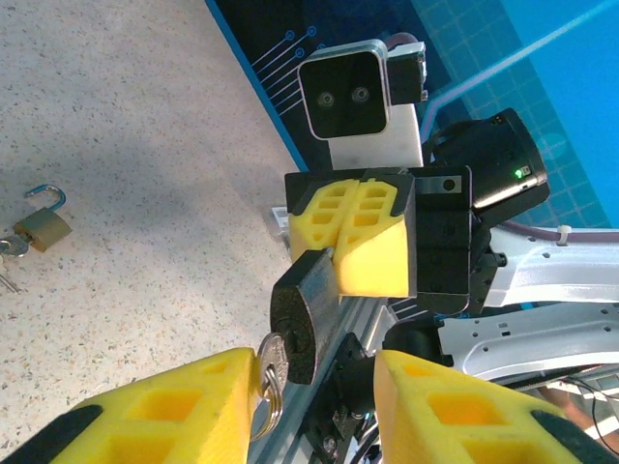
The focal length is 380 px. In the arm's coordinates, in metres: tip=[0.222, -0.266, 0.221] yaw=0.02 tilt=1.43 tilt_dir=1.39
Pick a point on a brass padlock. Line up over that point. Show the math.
Brass padlock: at (44, 227)
Where the gripper would land: (278, 382)
Error right in the picture ≈ -0.046 m
Error up in the picture ≈ 0.142 m
Picture right, in the arm's axes = (cos(yaw), sin(yaw)) = (cos(0.02), sin(0.02)) = (1.000, 0.020)
Picture up, in the arm's axes = (-sin(yaw), cos(yaw)) = (-0.020, 1.000)
Move = error right * picture right + error up * picture up = -0.046 * (1.000, 0.020) + 0.142 * (-0.020, 1.000) = (-0.049, 0.141) m
Goal = tip + move = (0.222, -0.266) + (-0.049, 0.141) = (0.173, -0.125) m
Distance to move = sqrt((-0.049)^2 + 0.141^2) = 0.149 m
Lined up before moving (within 0.02 m)? 0.149 >= 0.02, so no
